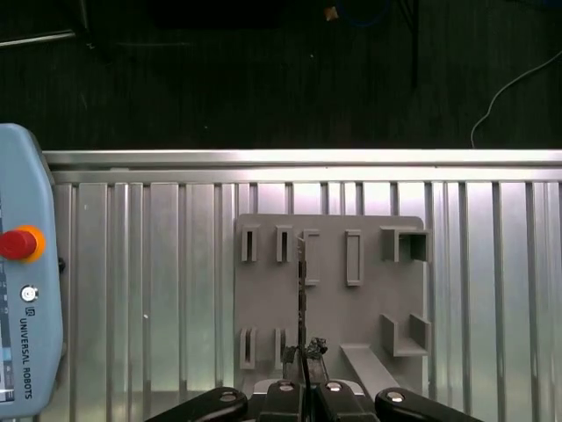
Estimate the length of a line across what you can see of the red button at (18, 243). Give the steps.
True size ~ 2.7 cm
Edge pixels: (18, 230), (18, 258)
Size in pixels = 258 - 230 = 28 px
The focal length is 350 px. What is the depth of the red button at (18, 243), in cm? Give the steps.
Depth = focal length * true size / size in pixels = 350 * 2.7 / 28 = 33.8 cm
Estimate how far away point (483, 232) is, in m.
0.39
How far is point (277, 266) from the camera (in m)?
0.38
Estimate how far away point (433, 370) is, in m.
0.39
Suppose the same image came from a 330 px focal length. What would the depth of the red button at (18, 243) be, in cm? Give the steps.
Depth = focal length * true size / size in pixels = 330 * 2.7 / 28 = 31.8 cm
